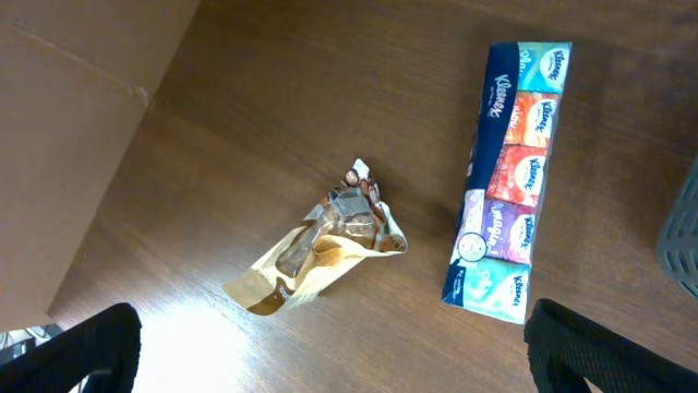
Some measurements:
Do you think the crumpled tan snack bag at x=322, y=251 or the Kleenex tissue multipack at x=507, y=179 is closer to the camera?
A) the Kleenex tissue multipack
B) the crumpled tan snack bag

A)

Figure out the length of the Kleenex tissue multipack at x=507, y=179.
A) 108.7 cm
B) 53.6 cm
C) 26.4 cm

C)

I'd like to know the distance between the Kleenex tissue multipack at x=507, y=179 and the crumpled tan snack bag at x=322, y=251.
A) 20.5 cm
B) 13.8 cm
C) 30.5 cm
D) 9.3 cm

A)

